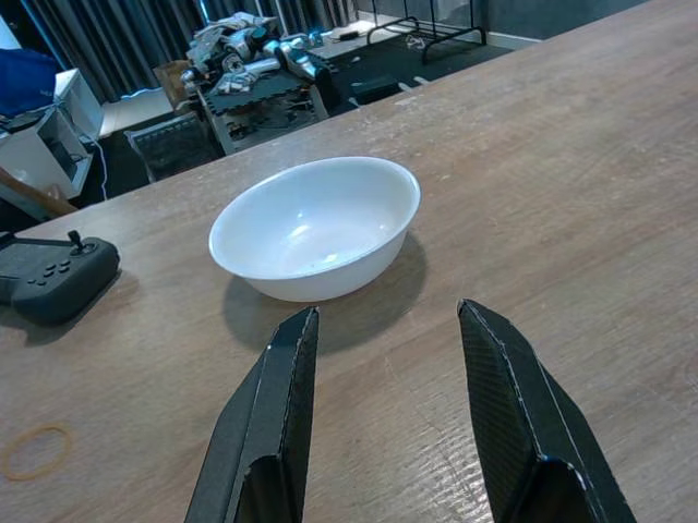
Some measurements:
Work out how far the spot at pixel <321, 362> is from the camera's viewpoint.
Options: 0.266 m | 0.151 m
0.266 m
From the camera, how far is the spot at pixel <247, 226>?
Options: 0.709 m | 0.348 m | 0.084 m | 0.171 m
0.348 m
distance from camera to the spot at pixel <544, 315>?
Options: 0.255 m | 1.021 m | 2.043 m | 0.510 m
0.255 m
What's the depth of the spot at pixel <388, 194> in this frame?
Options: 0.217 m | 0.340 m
0.340 m
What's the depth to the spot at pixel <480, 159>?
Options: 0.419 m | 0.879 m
0.419 m
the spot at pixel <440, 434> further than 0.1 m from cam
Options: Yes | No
Yes
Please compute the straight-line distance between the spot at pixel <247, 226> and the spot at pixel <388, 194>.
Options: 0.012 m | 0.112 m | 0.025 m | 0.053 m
0.112 m
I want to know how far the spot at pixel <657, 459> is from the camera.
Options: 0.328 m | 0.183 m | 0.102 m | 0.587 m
0.183 m
